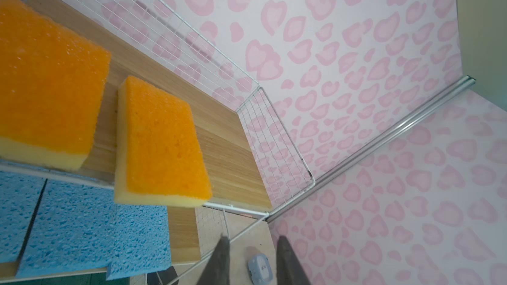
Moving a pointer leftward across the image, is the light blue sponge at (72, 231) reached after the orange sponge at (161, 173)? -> yes
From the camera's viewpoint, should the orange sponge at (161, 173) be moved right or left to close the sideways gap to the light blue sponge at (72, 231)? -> left
